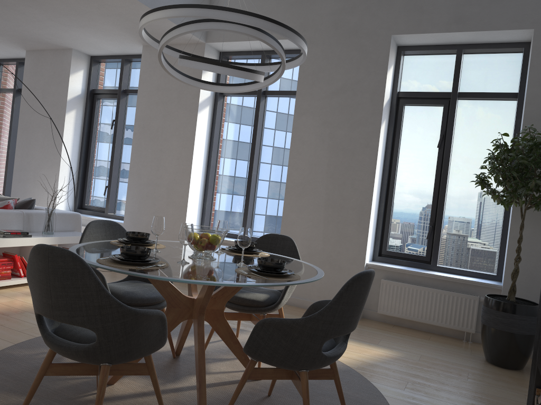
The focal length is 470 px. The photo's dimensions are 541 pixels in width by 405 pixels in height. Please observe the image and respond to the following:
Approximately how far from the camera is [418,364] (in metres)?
3.70

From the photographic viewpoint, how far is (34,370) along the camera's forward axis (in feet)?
9.09

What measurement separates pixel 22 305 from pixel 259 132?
10.7ft

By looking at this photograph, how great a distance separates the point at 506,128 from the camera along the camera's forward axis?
4.80m

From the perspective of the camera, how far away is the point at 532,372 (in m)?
2.65

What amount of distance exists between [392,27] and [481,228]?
90.2 inches

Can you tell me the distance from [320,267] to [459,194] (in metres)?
1.66

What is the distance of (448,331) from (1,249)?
15.1 feet

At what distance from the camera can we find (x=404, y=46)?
5142mm

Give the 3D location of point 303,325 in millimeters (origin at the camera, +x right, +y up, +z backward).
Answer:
(149, -554, -2113)

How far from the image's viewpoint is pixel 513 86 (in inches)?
189

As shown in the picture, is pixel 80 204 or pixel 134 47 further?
pixel 80 204

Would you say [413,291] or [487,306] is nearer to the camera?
[487,306]

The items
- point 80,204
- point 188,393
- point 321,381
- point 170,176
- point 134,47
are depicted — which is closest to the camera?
point 188,393

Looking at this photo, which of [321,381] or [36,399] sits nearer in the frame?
[36,399]

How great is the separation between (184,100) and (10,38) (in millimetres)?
2878

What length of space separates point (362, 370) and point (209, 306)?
1319 millimetres

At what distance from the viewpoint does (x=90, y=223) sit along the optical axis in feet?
10.5

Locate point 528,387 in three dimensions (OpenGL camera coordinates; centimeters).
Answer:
(190, -137, -346)

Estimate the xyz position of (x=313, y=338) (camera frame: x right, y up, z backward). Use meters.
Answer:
(0.20, -0.62, -2.15)

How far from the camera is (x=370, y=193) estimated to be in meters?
4.91

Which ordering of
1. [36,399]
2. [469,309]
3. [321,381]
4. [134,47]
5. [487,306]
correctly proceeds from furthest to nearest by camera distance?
[134,47], [469,309], [487,306], [321,381], [36,399]

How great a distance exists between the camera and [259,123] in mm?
5903
